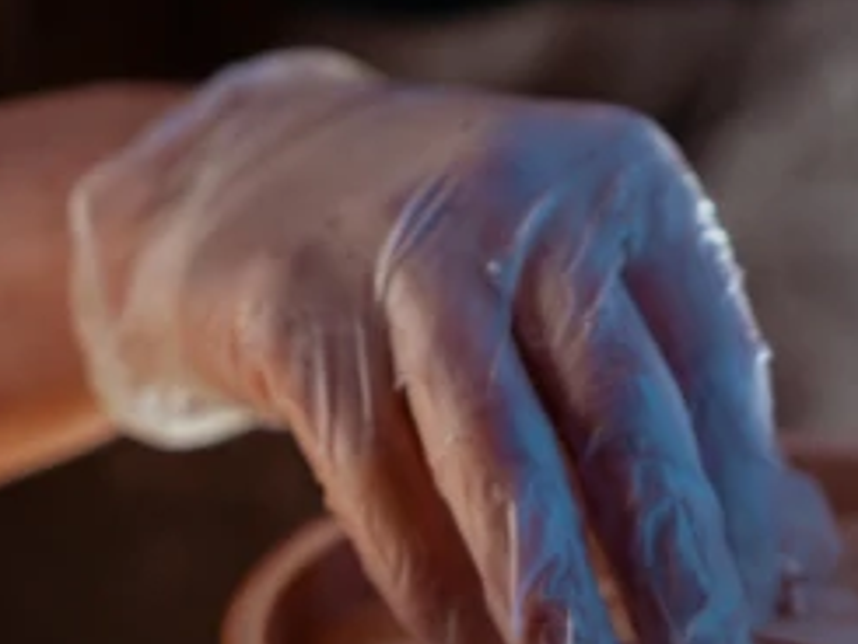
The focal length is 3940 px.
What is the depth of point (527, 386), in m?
0.743
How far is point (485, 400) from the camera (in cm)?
73.5
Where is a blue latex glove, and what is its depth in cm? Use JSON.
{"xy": [467, 362], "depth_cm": 73.7}
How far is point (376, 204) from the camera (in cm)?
76.5
